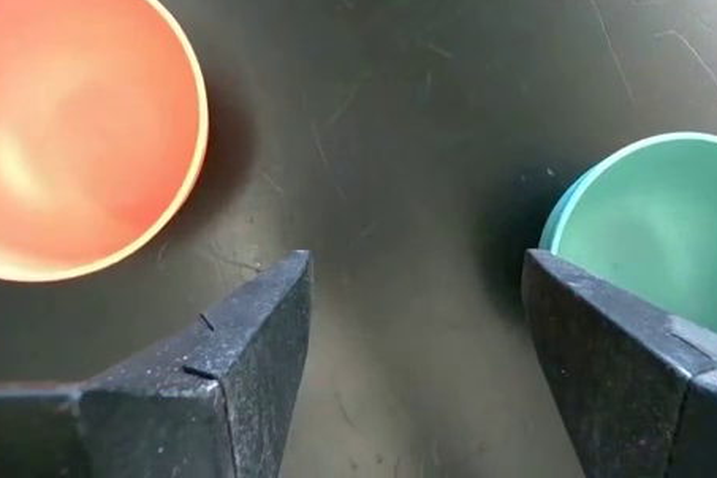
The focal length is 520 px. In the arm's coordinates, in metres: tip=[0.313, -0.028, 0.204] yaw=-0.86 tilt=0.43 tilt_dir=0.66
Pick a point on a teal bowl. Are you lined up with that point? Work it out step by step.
Teal bowl: at (694, 239)
Where the gripper would land: (393, 248)
Error right in the picture ≈ 0.185 m
Error up in the picture ≈ 0.005 m
Picture right, in the arm's axes = (cos(yaw), sin(yaw)) = (cos(-0.86), sin(-0.86)) = (0.652, -0.758)
Picture up, in the arm's axes = (-sin(yaw), cos(yaw)) = (0.758, 0.652)
Move = error right × picture right + error up × picture up = 0.185 × (0.652, -0.758) + 0.005 × (0.758, 0.652) = (0.124, -0.137) m
Goal = tip + move = (0.313, -0.028) + (0.124, -0.137) = (0.437, -0.165) m
Distance to move = √(0.124² + (-0.137)²) = 0.185 m
Lined up (within 0.02 m)? 0.185 ≥ 0.02, so no
